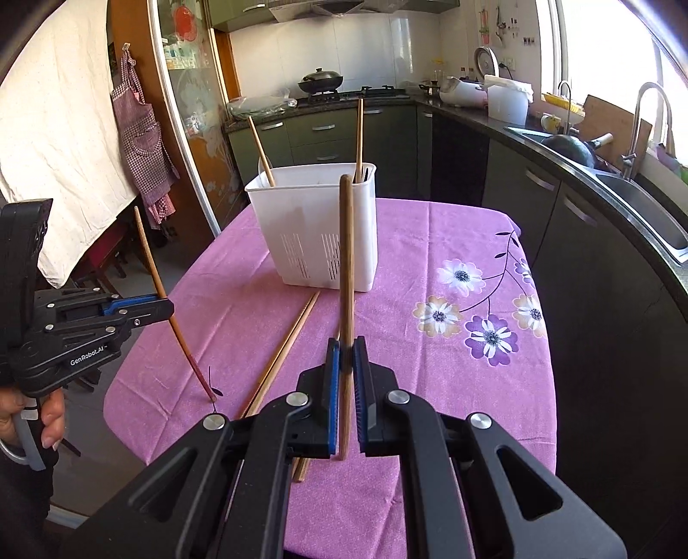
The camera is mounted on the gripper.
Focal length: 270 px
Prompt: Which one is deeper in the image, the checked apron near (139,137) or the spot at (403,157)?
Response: the spot at (403,157)

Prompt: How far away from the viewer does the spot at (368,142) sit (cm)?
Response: Roughly 161.3 cm from the viewpoint.

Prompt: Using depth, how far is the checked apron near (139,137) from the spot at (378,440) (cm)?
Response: I'd say 146.0 cm.

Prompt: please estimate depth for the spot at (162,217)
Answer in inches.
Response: 48.2 in or so.

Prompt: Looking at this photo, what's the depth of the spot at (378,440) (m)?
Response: The camera is 0.066 m from the spot at (378,440).

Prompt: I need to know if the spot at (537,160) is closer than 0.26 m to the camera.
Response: no

